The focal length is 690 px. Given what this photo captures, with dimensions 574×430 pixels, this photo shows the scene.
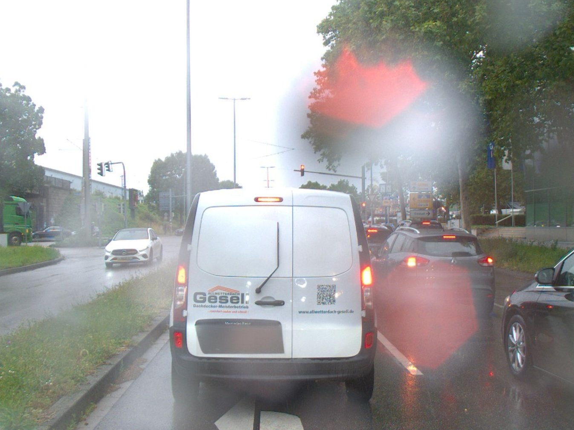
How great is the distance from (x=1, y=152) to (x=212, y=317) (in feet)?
91.2

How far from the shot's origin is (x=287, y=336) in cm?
542

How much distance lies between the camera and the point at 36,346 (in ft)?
24.9

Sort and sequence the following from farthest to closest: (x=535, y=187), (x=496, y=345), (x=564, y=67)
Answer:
1. (x=535, y=187)
2. (x=564, y=67)
3. (x=496, y=345)

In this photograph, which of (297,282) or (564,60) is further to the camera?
(564,60)

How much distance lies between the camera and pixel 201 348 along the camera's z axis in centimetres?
544

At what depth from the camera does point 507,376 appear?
1099 centimetres

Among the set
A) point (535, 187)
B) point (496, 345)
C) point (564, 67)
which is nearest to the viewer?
point (496, 345)

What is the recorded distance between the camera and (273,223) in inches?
217

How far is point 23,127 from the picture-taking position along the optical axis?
3150 cm

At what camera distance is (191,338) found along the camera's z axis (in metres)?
5.35

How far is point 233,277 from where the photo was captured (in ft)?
18.0

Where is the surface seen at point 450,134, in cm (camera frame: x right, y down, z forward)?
(706, -330, 2971)

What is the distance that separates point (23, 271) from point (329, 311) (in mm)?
23679

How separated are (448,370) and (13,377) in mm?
7601

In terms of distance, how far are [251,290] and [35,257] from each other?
28085 mm

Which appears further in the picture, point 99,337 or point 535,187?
point 535,187

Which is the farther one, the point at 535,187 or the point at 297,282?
the point at 535,187

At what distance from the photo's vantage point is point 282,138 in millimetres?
5490

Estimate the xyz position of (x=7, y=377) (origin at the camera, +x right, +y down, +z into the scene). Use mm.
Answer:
(-2248, 1251, 5527)

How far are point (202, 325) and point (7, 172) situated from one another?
28825 millimetres

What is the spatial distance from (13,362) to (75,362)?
1.87 feet

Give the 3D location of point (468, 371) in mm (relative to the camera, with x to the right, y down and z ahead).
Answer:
(2966, 2446, 11264)
